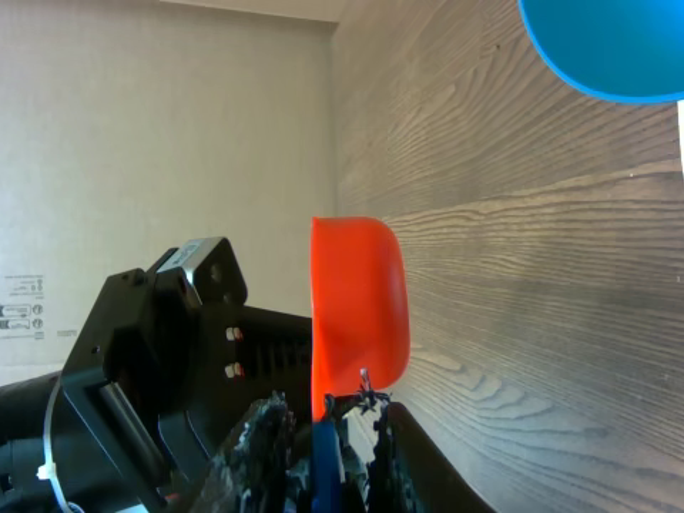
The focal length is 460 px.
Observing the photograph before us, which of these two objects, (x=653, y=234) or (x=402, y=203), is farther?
(x=402, y=203)

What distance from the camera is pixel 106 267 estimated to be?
78.9cm

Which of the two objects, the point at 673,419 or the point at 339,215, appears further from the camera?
the point at 339,215

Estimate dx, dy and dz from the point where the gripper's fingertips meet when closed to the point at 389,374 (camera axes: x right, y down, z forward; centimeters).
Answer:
(1.5, 0.0, 3.9)

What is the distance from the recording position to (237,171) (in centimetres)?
84.1

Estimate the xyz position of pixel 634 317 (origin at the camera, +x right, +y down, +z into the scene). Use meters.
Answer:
(0.171, 0.035, 0.269)

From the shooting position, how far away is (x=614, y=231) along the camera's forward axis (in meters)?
0.279

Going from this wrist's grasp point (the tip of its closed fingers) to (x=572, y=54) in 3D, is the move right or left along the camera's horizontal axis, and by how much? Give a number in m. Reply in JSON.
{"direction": "right", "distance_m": 0.093}

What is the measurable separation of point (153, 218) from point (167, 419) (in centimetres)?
73.5

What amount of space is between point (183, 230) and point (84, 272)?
17.6 centimetres

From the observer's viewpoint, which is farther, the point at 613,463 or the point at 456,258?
the point at 456,258

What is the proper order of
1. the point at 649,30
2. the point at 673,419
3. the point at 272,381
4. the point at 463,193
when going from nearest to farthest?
the point at 272,381 → the point at 649,30 → the point at 673,419 → the point at 463,193

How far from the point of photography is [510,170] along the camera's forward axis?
37.0cm

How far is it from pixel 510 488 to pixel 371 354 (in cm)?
33.6

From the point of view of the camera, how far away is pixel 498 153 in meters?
0.385

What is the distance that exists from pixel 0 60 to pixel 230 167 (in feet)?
1.276

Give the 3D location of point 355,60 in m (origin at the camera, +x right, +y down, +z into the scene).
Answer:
(0.021, -0.304, 0.714)

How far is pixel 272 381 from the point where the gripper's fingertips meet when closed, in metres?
0.062

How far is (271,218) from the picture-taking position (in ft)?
2.849

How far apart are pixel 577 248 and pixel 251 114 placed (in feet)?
2.187

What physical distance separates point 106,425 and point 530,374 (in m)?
0.320

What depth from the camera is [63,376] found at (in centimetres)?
12.4

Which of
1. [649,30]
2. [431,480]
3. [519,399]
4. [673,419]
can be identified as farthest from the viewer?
[519,399]

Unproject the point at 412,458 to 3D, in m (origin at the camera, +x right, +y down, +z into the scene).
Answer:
(0.010, 0.030, 0.069)

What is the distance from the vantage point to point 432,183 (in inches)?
19.62

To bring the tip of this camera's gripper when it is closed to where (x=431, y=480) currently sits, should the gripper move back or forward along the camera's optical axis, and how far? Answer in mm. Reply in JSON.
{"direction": "back", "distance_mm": 33}

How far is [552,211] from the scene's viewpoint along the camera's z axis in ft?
1.080
